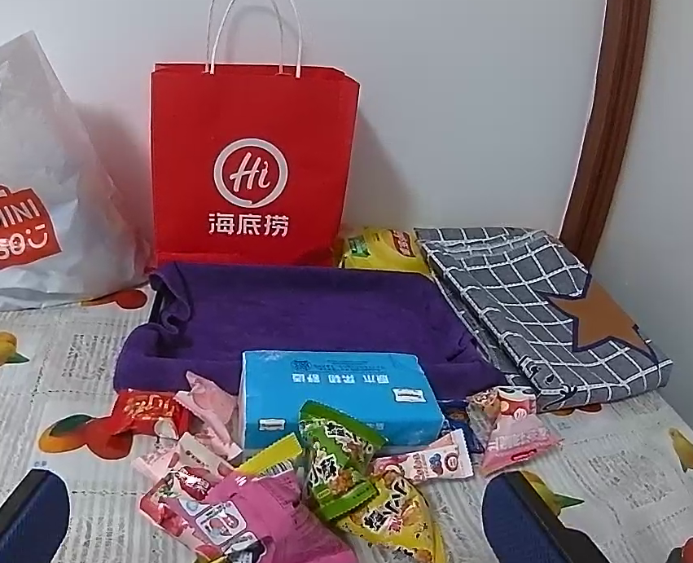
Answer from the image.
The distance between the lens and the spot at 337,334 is 55.7 cm.
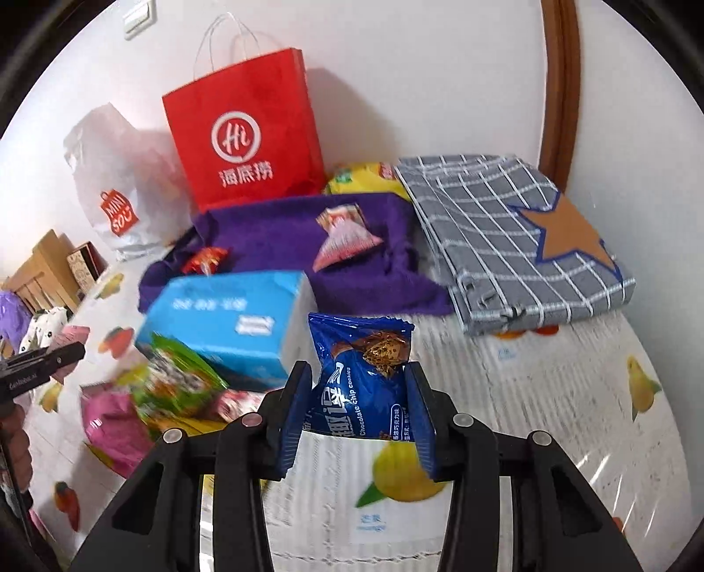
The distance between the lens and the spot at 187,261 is 33.5 cm.
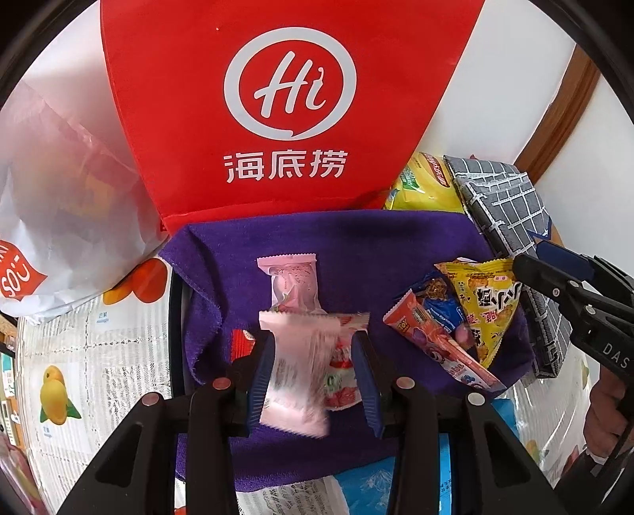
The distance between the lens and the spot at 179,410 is 6.4 cm.
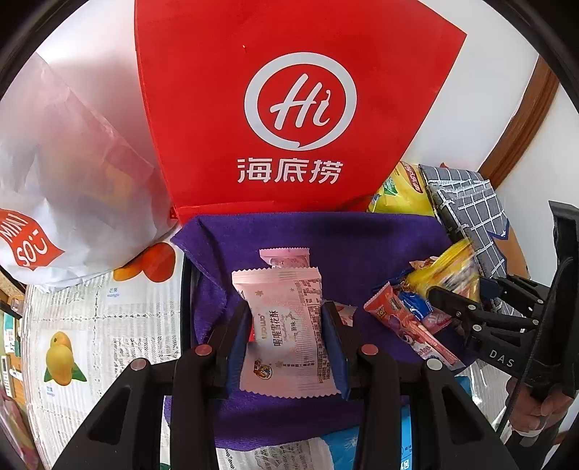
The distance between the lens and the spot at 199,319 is 16.9 cm.
